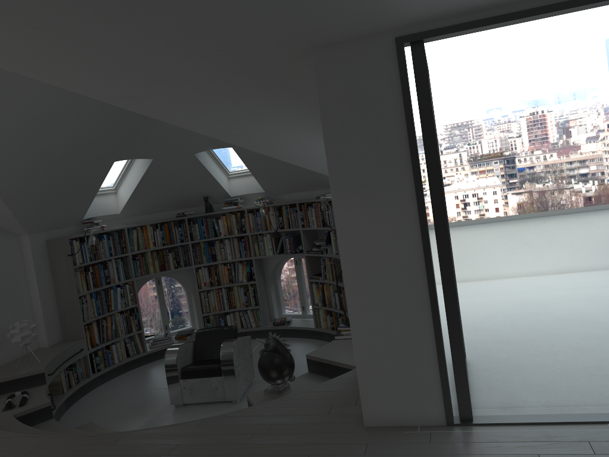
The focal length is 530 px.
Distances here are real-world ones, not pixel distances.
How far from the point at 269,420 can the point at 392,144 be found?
2105mm

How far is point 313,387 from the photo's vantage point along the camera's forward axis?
13.8 feet

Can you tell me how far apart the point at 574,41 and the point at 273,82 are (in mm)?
16582

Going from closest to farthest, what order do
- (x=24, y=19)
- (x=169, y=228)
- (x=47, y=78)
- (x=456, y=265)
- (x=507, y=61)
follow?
(x=24, y=19)
(x=47, y=78)
(x=456, y=265)
(x=169, y=228)
(x=507, y=61)

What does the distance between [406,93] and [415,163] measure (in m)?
0.42

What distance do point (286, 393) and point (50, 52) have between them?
3.21 metres

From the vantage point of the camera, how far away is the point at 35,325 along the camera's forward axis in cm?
611

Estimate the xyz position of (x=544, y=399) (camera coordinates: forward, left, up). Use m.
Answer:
(3.45, -1.57, -1.22)

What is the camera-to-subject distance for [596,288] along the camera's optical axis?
19.1 ft

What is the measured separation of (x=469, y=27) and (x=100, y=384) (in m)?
6.48

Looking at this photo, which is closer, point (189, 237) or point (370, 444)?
point (370, 444)

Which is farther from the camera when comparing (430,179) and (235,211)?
(235,211)

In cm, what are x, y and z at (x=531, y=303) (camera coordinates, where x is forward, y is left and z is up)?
(560, -241, -97)

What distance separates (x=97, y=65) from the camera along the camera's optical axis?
134 inches

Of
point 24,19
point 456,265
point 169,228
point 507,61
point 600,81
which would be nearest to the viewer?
point 24,19

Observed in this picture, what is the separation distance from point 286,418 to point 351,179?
5.78 feet

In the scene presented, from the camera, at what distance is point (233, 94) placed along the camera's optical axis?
149 inches

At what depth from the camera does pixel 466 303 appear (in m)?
5.99

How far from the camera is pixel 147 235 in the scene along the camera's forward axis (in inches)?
311

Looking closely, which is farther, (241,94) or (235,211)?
(235,211)

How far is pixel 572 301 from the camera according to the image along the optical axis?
5469 millimetres

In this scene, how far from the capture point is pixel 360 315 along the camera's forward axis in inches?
133

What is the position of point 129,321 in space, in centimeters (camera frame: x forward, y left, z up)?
(769, 255, -158)
